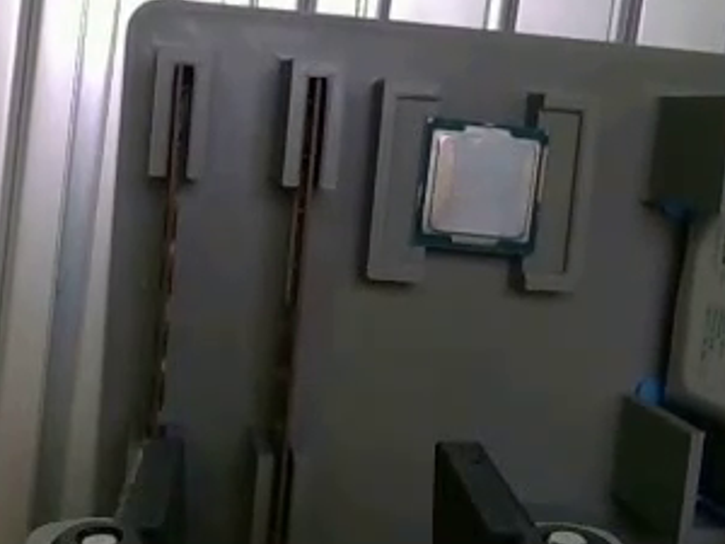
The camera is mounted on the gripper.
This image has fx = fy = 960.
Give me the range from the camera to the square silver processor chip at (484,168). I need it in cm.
27.3cm
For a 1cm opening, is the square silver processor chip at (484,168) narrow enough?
no
